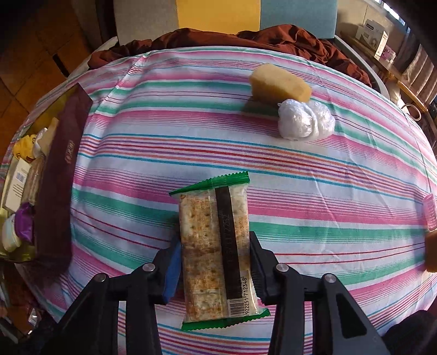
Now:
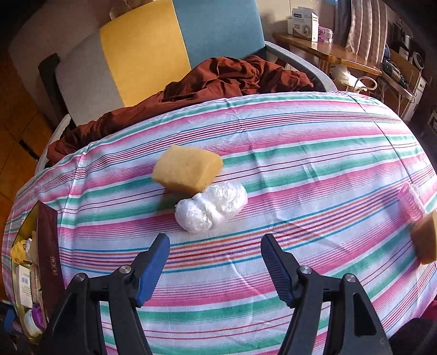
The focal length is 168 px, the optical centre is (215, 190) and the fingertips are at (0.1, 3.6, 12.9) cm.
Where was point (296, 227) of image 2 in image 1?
[362, 173]
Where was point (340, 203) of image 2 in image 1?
[389, 175]
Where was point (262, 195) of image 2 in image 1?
[340, 136]
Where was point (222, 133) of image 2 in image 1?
[305, 79]
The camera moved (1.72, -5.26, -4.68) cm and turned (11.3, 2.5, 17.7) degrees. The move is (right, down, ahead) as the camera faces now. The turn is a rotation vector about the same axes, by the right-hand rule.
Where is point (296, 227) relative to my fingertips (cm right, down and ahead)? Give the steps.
Match in image 1: (362, 173)
Lens distortion: too large to triangulate
Depth ≈ 17.0 cm
Right of the camera ≈ 9.1 cm
Down from the camera ≈ 4.2 cm
From the fingertips = (right, down, depth) - fingertips = (9.1, 4.2, 17.0) - (0.1, 3.6, 12.9) = (9.0, 0.6, 4.1) cm
Between the fingers? no
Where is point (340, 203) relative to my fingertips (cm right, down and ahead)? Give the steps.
Match in image 1: (389, 175)
Lens distortion: too large to triangulate
Depth ≈ 17.2 cm
Right of the camera ≈ 16.1 cm
Down from the camera ≈ 1.7 cm
From the fingertips = (right, down, depth) - fingertips = (16.1, 1.7, 17.2) - (0.1, 3.6, 12.9) = (16.0, -1.9, 4.3) cm
Between the fingers? no
